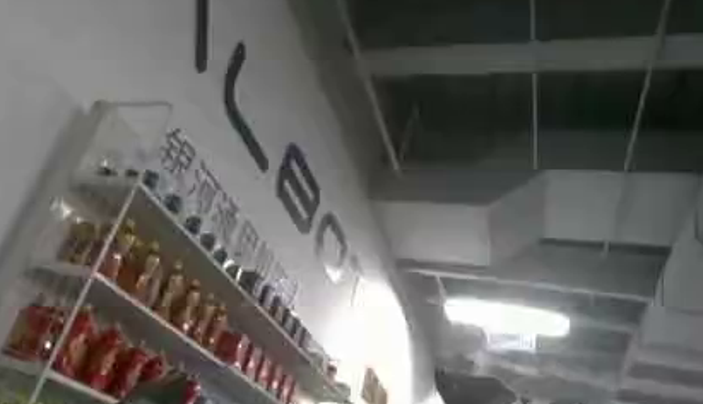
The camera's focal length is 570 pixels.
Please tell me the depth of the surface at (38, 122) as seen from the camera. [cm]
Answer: Maybe 180.5 cm.
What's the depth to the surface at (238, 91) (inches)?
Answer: It's about 118.5 in away.
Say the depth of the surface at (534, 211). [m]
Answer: Around 5.187 m.
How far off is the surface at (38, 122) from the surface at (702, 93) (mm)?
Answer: About 4063 mm, straight-line.
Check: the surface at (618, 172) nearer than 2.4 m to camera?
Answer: No.
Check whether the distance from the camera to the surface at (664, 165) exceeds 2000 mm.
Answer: Yes.
